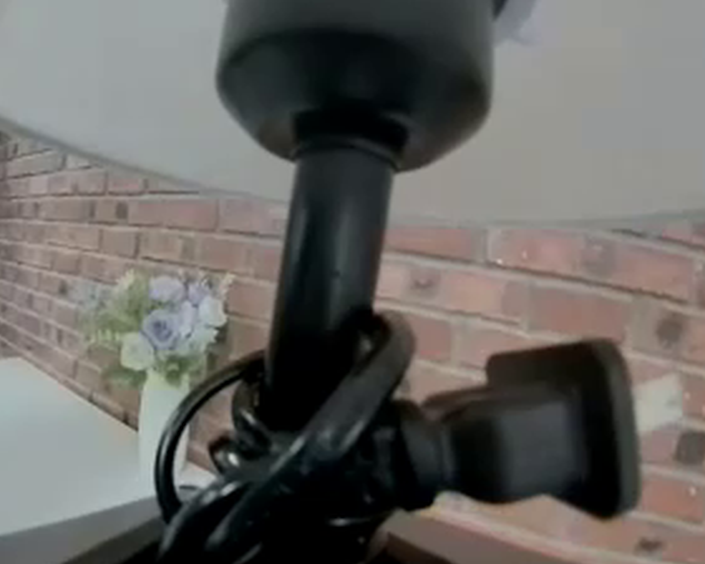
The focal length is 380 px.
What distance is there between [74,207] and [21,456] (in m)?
0.53

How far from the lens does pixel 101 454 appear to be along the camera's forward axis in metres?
0.50

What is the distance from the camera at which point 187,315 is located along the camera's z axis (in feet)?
1.45

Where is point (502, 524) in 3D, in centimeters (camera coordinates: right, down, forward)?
(19.6, 29.0, 41.8)

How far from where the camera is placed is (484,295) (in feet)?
1.43

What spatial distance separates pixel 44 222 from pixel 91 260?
9.48 inches

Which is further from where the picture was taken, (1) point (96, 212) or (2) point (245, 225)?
(1) point (96, 212)

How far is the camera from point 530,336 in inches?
16.57

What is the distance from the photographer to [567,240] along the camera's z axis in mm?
410

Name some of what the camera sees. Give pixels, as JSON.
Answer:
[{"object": "coiled black cord", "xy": [260, 499]}]

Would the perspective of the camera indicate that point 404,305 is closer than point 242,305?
Yes

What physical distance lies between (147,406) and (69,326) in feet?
1.32

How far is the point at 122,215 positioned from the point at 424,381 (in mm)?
597

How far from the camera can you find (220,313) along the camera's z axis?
1.595 feet

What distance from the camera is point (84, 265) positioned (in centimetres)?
66.8

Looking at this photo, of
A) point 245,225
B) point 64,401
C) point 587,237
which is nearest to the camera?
point 587,237

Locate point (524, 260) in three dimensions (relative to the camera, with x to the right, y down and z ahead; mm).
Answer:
(191, -25, 423)

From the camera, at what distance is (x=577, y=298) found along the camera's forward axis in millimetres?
406
